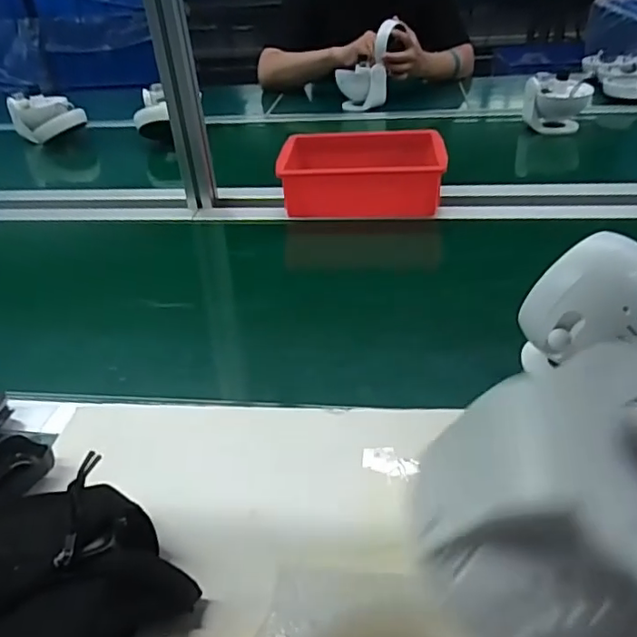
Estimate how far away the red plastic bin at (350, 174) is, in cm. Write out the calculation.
Opposite edges: (275, 169), (447, 169)
Real span ≈ 26.8 cm
Span in the image = 447 − 275 = 172 px
Focal length ≈ 560 px
Distance = focal length × real span / span in the image = 560 × 26.8 / 172 = 87.3 cm
